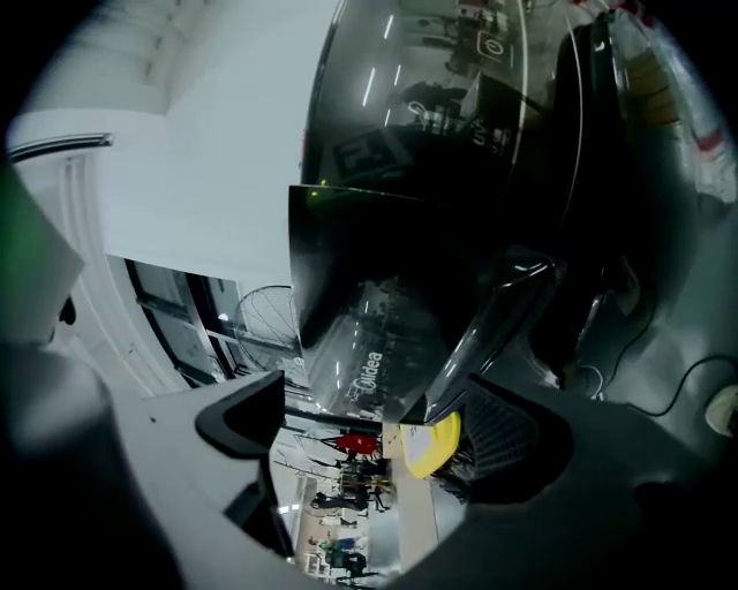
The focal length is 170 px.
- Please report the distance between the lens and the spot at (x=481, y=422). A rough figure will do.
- ~6 cm.
